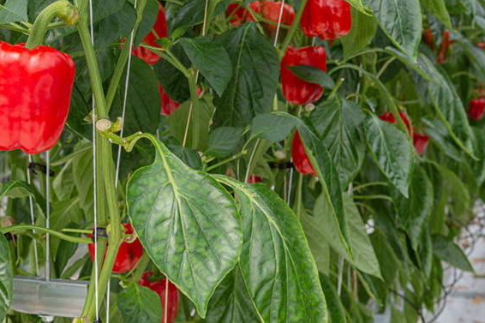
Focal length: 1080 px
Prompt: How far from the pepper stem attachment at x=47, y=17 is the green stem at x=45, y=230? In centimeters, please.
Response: Estimated: 27.8cm.

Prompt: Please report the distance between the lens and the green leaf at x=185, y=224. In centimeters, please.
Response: Roughly 84.8cm from the viewpoint.

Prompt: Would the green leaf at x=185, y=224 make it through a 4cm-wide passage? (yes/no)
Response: No.

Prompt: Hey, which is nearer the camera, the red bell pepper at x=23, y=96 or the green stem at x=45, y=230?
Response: The red bell pepper is closer.

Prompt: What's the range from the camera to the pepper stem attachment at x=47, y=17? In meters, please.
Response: I'd say 0.851m.

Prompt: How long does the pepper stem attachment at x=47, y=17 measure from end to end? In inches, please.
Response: I'd guess 1.9in.

